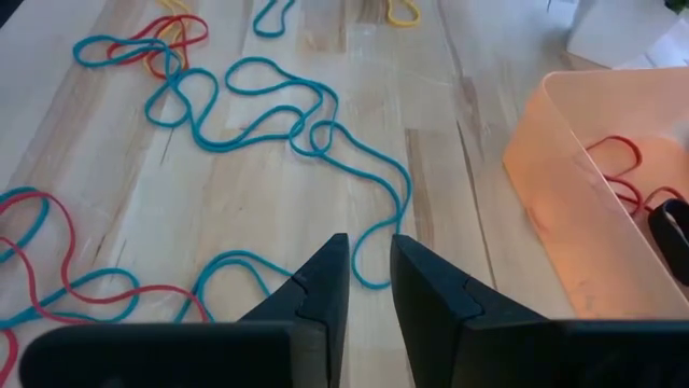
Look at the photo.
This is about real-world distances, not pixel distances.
### Calculate the distance from the point at (401, 247) to the point at (338, 162). Answer in a sentence.
Measured point to point, the point at (401, 247) and the point at (338, 162) are 0.154 metres apart.

### the depth at the point at (356, 61)? Answer in a sentence.
The depth of the point at (356, 61) is 0.300 metres.

### As seen in the photo, which lies farther from the camera: the translucent orange bin @ (582, 243) or the point at (154, 105)? Answer in a sentence.
Comparing the translucent orange bin @ (582, 243) with the point at (154, 105), the object at greater depth is the point at (154, 105).

